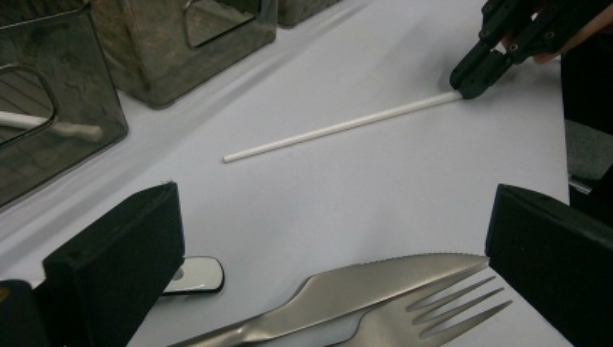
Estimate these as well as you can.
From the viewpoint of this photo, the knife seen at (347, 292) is 0.14 meters away.
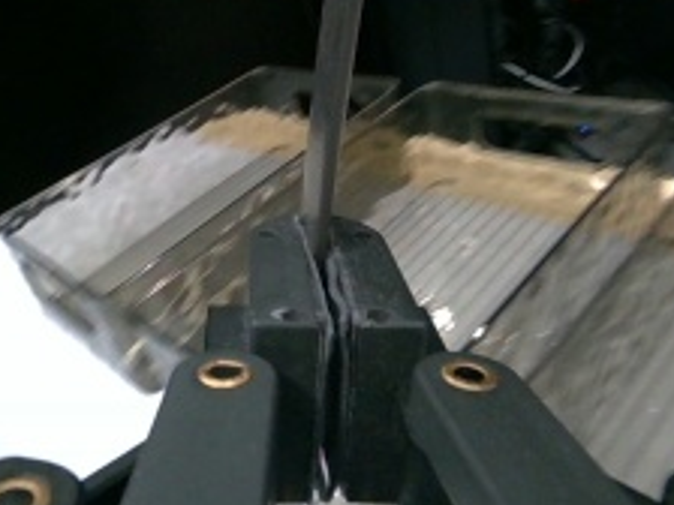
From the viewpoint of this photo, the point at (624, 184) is 0.33 meters away.
